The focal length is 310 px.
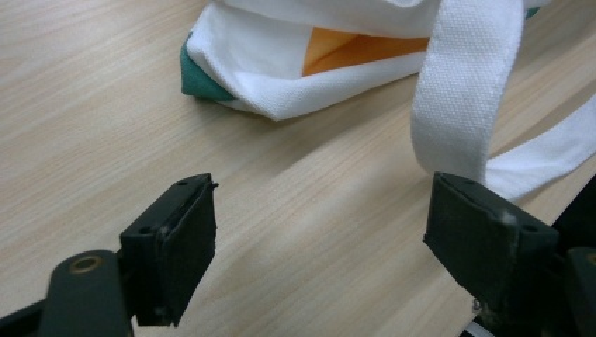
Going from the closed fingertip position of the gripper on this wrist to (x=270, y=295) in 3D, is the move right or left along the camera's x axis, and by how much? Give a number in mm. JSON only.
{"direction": "left", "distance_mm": 20}

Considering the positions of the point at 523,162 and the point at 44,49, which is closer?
the point at 523,162

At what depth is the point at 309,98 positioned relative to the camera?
13.1 cm

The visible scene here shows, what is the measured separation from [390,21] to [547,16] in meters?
0.148

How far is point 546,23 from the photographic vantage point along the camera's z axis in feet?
0.656

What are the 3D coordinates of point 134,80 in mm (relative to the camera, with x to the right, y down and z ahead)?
(-89, -48, 164)

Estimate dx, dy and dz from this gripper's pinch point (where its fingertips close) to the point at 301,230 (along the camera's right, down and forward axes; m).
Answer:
(-0.008, 0.019, 0.018)

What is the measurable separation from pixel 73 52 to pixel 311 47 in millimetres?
134

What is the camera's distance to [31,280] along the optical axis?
0.118 meters

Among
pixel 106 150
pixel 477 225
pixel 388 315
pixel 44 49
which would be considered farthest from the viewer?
pixel 44 49

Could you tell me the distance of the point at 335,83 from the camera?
0.135 meters

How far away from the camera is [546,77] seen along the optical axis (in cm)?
17.8

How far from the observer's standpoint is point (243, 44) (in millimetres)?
158

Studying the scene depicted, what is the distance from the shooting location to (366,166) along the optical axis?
0.484ft

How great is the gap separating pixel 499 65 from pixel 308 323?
0.359 ft

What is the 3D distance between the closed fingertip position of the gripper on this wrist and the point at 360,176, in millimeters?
37

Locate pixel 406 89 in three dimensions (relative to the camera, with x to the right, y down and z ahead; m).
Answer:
(0.061, -0.045, 0.170)

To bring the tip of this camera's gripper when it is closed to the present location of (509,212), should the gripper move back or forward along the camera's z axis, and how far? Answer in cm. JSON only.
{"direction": "back", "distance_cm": 4.5}

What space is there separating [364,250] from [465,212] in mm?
59

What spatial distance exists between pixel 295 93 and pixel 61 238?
11.4 centimetres

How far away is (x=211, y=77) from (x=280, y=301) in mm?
97

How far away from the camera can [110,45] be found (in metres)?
0.175

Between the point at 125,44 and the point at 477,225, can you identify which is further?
the point at 125,44

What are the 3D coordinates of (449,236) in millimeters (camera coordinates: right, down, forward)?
(42, 19, 84)

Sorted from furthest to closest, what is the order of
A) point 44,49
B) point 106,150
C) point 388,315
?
point 44,49 > point 106,150 > point 388,315

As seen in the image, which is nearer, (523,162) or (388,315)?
(388,315)

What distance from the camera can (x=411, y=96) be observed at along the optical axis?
0.167m
